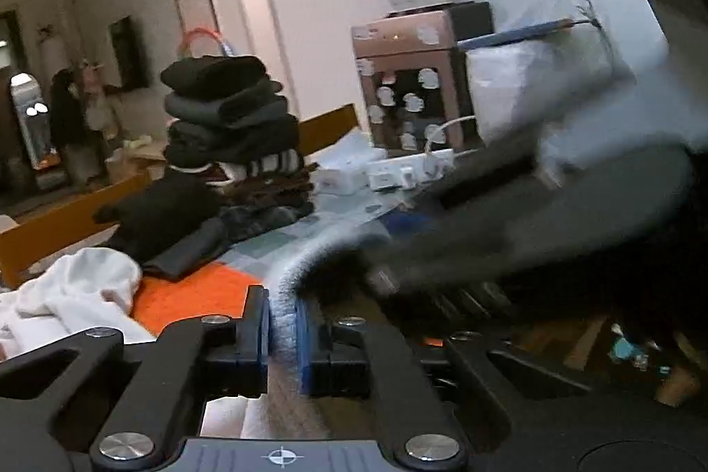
(1) Not the length, the width: how wide is the black garment seen at column 193, row 77?
Solution: 8.2 cm
(2) What distance is there between the orange cloth seen at column 217, row 288 and the white cloth seen at column 4, row 331?
Solution: 35.6 cm
(3) Identify whichever of the orange cloth seen at column 217, row 288 and the black garment seen at column 193, row 77 lies farther from the camera.
Solution: the black garment
